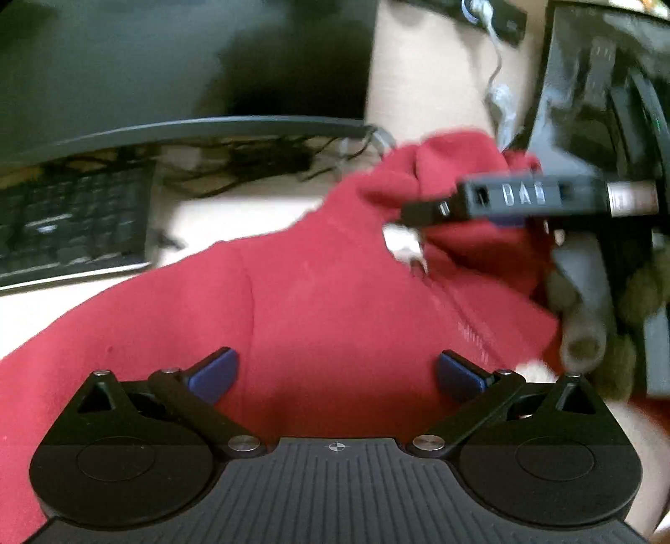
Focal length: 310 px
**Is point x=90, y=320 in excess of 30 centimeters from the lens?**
Nope.

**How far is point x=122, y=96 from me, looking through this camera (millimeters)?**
The depth is 182 millimeters.

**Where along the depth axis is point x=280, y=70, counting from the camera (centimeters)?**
It's about 21.6 centimeters away.

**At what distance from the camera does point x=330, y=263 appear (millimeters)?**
Estimated at 182 millimeters.

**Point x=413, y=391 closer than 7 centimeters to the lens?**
Nope.

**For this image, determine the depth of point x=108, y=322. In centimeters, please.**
It's roughly 12.8 centimeters from the lens.

